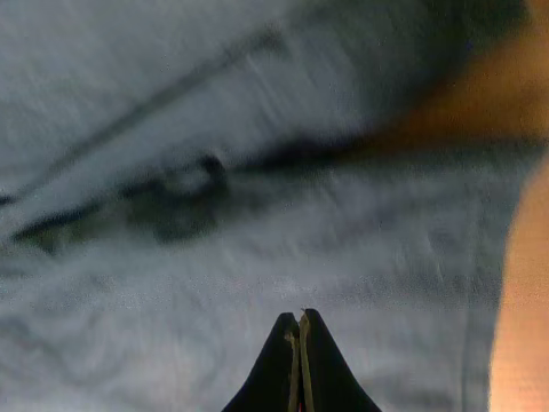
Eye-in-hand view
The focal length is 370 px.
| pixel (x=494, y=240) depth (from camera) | 15.0 cm. |
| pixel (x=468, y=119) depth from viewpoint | 14.1 cm. |
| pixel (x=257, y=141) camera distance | 17.4 cm. |
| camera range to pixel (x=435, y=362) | 17.6 cm. |
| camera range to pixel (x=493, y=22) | 12.9 cm. |
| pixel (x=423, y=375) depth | 18.1 cm. |
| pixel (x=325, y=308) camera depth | 18.8 cm. |
